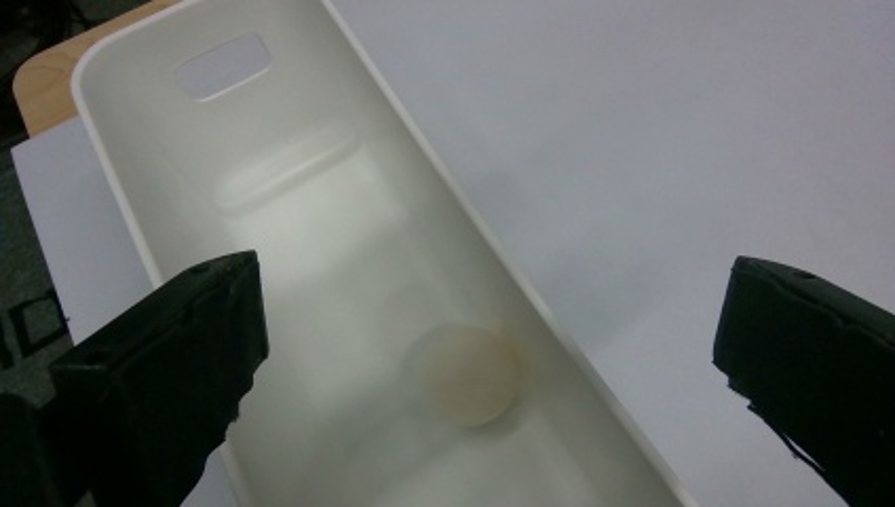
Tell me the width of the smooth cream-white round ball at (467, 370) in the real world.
4.5 cm

